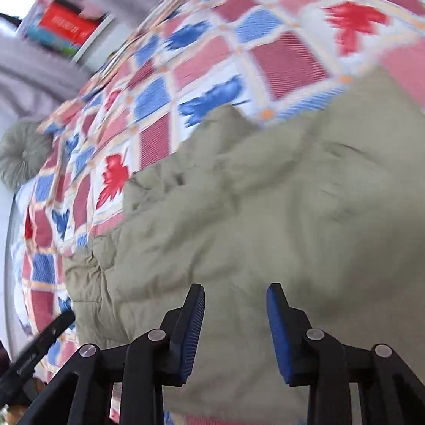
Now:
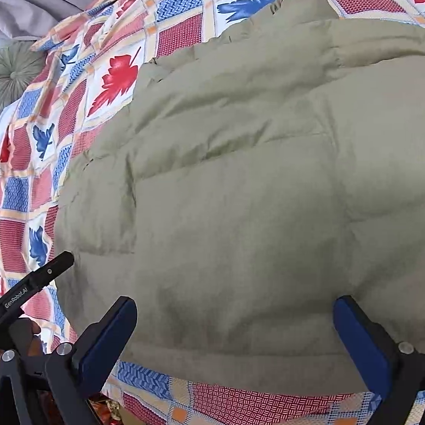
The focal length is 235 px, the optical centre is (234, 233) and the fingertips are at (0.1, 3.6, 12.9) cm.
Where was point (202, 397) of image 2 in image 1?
[191, 423]
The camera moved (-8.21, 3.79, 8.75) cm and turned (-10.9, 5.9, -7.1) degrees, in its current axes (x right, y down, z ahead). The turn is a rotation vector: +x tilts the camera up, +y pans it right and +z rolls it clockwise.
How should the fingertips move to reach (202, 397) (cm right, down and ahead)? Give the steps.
Same point in image 1: (191, 423)
Lens distortion: too large to triangulate
Depth by eye ≈ 18.8 cm
Right of the camera ≈ -3.1 cm
Down from the camera ≈ 16.1 cm
Offset = (right, down, depth) − fingertips = (-3.1, 16.1, 18.8) − (0.1, 3.6, 12.9) = (-3.2, 12.5, 5.9) cm
Between the fingers? no
